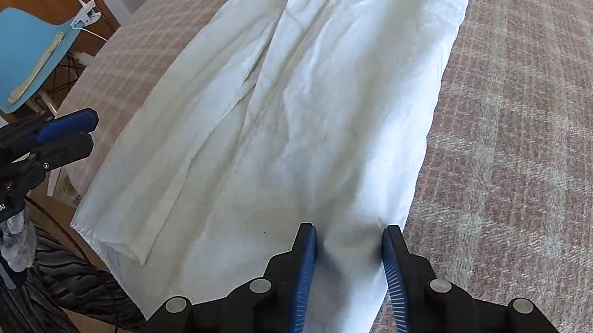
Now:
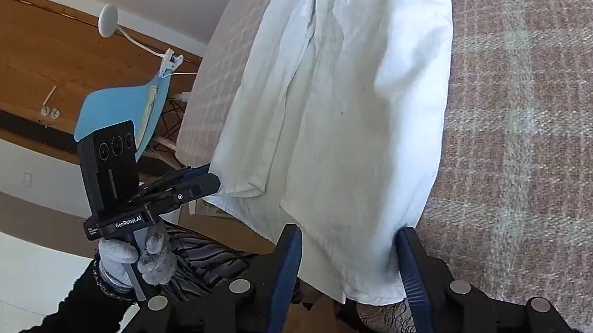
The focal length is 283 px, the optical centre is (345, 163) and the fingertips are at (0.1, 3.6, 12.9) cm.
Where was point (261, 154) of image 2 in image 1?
[146, 223]
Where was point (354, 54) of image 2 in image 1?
[295, 171]
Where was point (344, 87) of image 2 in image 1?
[273, 207]
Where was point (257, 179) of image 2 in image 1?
[136, 248]
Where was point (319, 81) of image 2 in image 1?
[241, 176]
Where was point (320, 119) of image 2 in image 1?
[233, 229]
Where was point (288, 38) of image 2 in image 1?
[217, 88]
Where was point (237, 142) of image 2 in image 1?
[118, 183]
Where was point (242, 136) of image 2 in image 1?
[125, 180]
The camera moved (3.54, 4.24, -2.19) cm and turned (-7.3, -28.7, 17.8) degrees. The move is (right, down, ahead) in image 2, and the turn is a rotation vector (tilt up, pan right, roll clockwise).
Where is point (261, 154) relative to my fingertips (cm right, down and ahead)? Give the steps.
In image 1: (146, 223)
Lens distortion: too large to triangulate
Depth ≈ 19.3 cm
Right of the camera ≈ -5.9 cm
Down from the camera ≈ -0.6 cm
From the fingertips = (right, down, depth) - fingertips = (-5.9, -0.6, 19.3) - (0.1, 3.6, 12.9) = (-6.0, -4.2, 6.4) cm
Between the fingers? no
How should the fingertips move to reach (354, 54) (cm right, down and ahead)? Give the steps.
In image 1: (295, 171)
Lens distortion: small
Without the rotation = (295, 171) rotated by (7.3, 28.7, -17.8) degrees = (438, 127)
Parallax in x = 438 - 354 = 84 px
Pixels from centre = 438 - 345 = 93 px
Depth = (focal length * move right - pixels from centre * move ahead) / parallax = (283 * 3.54 - 93 * (-2.19)) / 84 = (1001.82 - (-203.67)) / 84 = 1205.49 / 84 = 14.4 cm
Right of the camera ≈ 0.5 cm
Down from the camera ≈ -5.8 cm
From the fingertips = (right, down, depth) - fingertips = (0.5, -5.8, 14.4) - (0.1, 3.6, 12.9) = (0.4, -9.4, 1.5) cm
Between the fingers? no
